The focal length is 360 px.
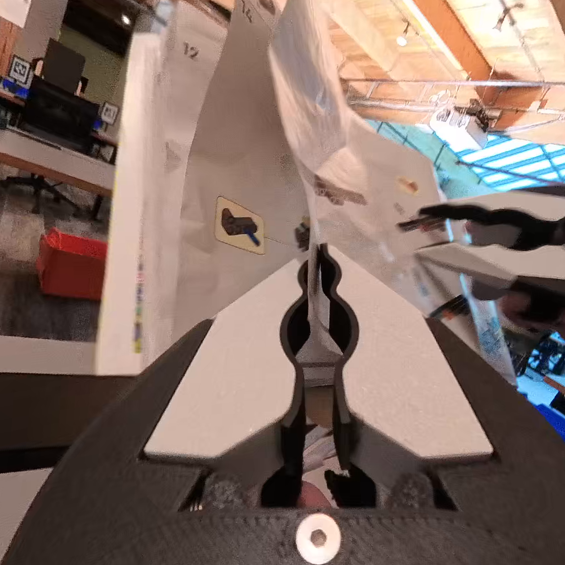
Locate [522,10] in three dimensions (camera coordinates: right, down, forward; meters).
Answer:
(2.258, -2.541, 3.195)

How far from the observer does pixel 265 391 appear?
0.248 ft

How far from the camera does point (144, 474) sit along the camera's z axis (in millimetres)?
63

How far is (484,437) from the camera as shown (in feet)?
0.20

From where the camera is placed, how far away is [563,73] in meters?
3.71

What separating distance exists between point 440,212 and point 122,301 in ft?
0.70

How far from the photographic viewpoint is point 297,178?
19.7 centimetres

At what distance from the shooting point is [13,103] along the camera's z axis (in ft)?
10.29

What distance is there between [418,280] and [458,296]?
0.05 metres

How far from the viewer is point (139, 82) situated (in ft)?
0.63

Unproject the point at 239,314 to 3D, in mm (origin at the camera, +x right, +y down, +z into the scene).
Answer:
(-11, 9, 98)

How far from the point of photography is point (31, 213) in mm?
3186

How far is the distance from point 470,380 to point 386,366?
0.059 ft

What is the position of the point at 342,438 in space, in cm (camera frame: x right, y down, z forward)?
(1.3, 3.2, 7.2)

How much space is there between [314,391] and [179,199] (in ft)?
0.34

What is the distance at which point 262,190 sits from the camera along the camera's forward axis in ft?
0.59

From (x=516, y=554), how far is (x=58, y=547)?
0.06 metres
